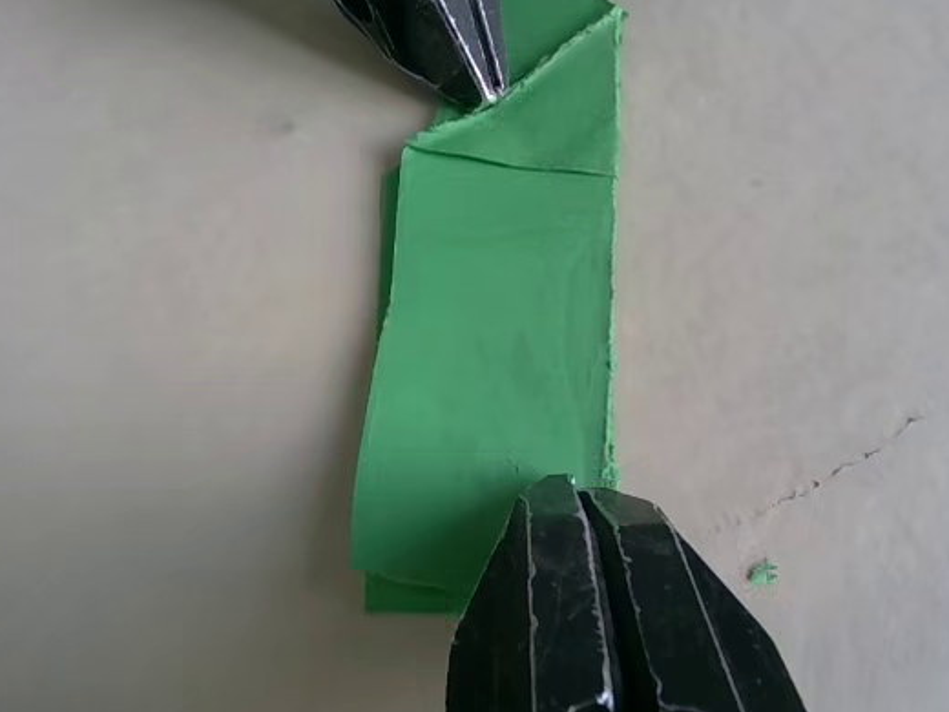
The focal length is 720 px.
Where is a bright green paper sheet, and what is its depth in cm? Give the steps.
Position in the image: (493, 364)
Endpoints: (389, 297), (612, 300)
Size in the image = sqrt((612 - 389)^2 + (300 - 297)^2) = 223 px
Real size ≈ 3.5 cm
Depth = focal length * real size / size in the image = 720 * 3.5 / 223 = 11.3 cm
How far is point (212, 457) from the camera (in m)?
0.099
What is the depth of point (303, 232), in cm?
11.3
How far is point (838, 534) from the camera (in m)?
0.108
